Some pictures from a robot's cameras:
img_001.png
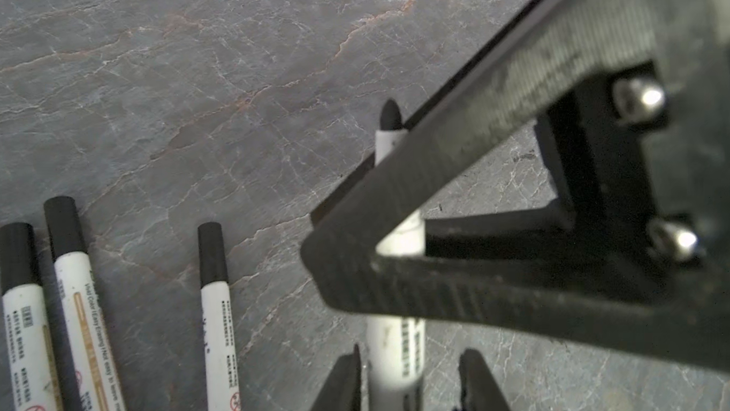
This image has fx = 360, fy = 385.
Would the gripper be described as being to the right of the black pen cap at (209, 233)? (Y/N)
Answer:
Y
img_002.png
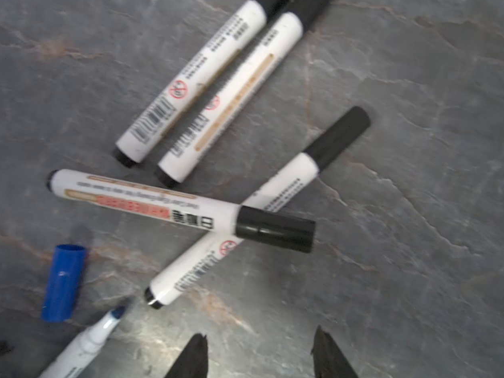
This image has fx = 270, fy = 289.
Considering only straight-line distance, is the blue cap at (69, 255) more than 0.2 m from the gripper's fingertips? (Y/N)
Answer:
N
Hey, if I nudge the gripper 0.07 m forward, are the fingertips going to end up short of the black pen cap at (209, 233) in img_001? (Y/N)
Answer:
Y
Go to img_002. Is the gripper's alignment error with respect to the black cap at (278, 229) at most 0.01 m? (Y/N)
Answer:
N
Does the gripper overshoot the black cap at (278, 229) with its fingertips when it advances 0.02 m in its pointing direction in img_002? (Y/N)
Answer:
N
